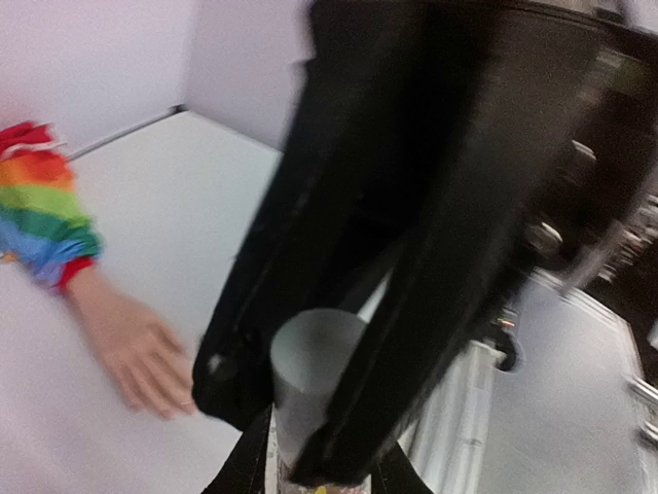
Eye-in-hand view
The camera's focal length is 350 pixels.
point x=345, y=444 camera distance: 0.059 meters.
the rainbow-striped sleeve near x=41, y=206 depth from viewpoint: 0.335 meters.
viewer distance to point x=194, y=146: 0.740 meters.
